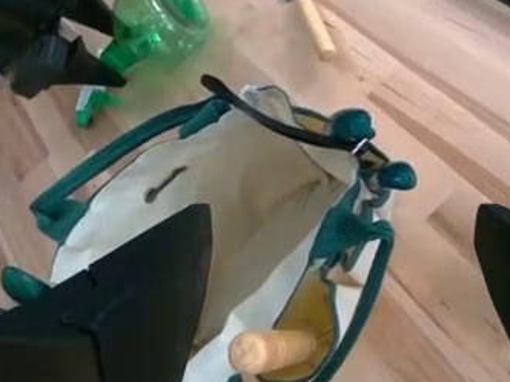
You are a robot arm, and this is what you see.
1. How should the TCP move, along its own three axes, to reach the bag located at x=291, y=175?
left by 2.3 cm, down by 10.5 cm, forward by 24.8 cm
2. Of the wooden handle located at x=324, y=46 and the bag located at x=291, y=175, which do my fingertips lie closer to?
the bag
